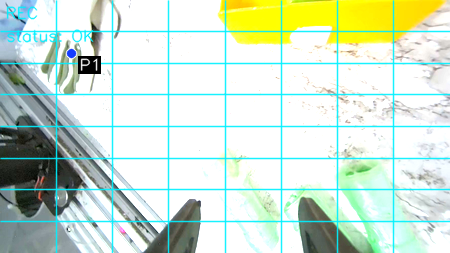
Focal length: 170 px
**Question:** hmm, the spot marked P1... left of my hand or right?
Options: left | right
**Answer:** left

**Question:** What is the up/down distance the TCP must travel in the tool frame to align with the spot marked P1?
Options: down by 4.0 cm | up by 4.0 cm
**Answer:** up by 4.0 cm

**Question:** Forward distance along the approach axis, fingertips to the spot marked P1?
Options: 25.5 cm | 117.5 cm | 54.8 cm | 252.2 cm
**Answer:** 25.5 cm

